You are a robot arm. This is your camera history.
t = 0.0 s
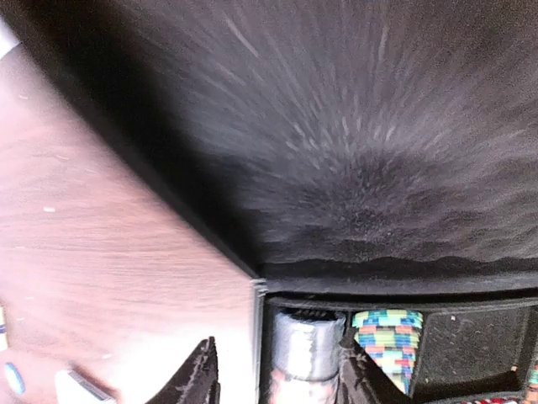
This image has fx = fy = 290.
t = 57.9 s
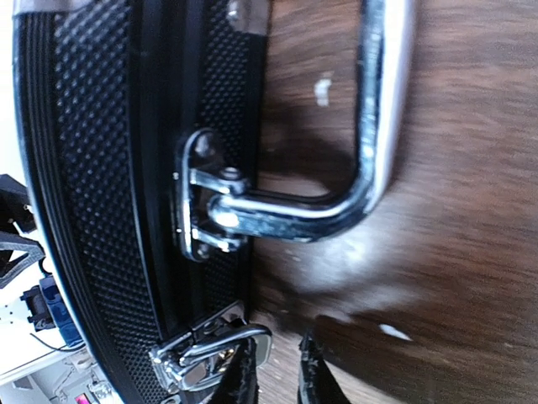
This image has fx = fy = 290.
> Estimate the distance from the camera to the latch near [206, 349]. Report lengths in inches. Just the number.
3.3
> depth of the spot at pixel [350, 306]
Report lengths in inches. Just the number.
3.1
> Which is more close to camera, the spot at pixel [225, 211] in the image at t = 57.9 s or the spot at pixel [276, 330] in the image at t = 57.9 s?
spot at pixel [225, 211] in the image at t = 57.9 s
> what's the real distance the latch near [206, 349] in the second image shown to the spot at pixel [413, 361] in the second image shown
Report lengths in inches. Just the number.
2.6
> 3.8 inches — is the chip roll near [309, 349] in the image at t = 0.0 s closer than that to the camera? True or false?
false
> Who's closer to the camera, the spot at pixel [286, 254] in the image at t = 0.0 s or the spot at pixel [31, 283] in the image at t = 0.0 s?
spot at pixel [286, 254] in the image at t = 0.0 s
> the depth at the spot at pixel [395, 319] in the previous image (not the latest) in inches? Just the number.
4.9
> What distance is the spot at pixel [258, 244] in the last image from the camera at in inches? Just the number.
3.8
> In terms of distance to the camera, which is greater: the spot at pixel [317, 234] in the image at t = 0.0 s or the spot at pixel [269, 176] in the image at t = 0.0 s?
spot at pixel [317, 234] in the image at t = 0.0 s
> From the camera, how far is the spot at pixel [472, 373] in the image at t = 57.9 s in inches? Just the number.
2.2
